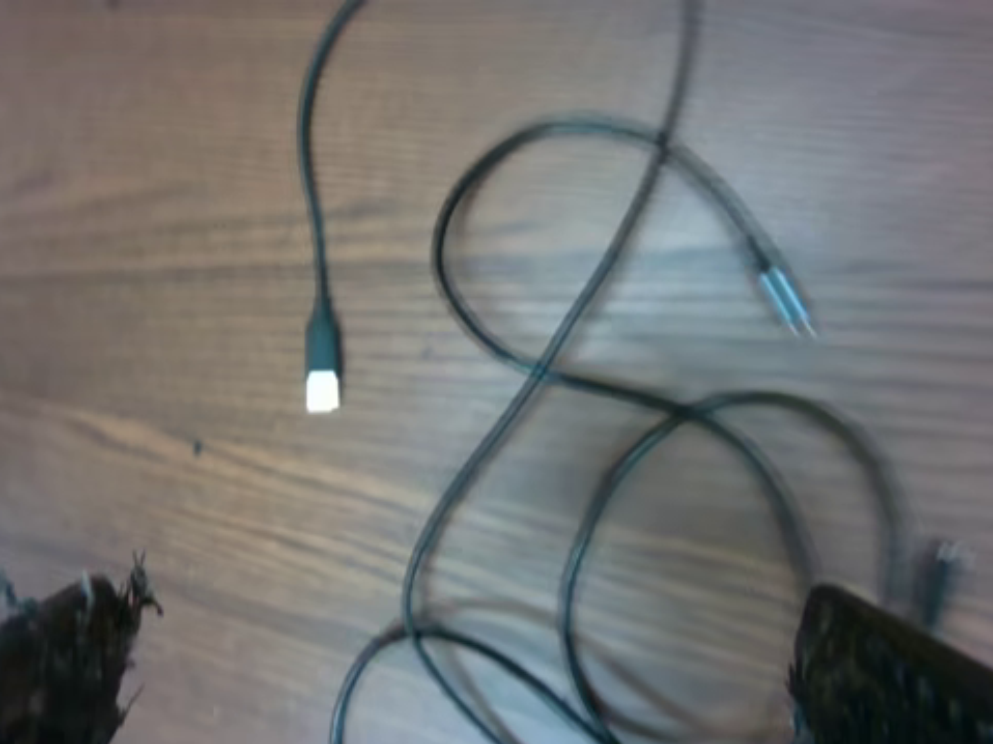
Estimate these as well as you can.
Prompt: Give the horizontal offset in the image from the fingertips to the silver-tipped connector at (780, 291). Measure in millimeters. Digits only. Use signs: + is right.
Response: 117

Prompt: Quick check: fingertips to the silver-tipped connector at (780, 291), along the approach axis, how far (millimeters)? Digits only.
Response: 176

